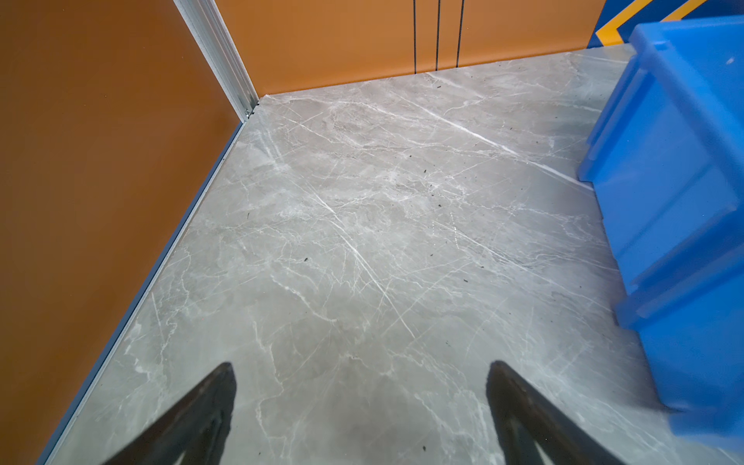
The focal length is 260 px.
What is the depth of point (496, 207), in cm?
25.8
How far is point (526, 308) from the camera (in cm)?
20.0
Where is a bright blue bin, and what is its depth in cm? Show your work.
Pixel: (662, 165)
Edge pixels: (661, 23), (661, 400)
Apparent span = 400 - 23 = 377 px
Actual span ~ 23.5 cm
Depth = focal length * actual span / apparent span = 260 * 23.5 / 377 = 16.2 cm
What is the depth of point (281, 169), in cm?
35.6
